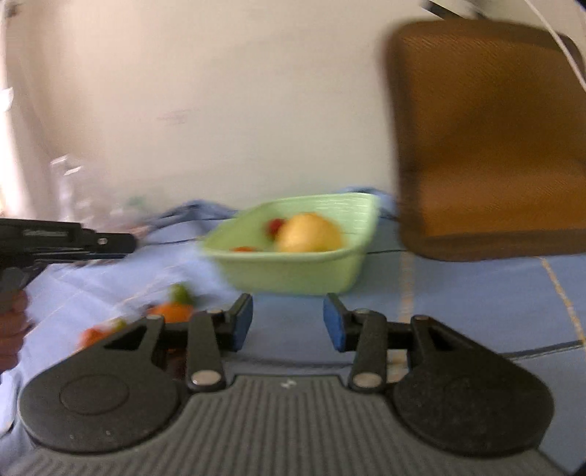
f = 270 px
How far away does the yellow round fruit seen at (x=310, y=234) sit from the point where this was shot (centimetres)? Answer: approximately 24.9 cm
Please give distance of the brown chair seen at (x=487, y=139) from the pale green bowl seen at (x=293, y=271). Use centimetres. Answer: approximately 30.7 cm
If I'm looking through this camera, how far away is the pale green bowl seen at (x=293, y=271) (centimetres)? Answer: approximately 23.1 cm
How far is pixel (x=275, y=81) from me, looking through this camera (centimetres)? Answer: approximately 35.4 cm
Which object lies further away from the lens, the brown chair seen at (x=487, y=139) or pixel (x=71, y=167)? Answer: pixel (x=71, y=167)
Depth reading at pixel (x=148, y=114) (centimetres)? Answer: approximately 44.3 cm
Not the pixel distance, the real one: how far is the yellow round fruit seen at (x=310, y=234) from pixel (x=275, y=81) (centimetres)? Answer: approximately 25.0 cm
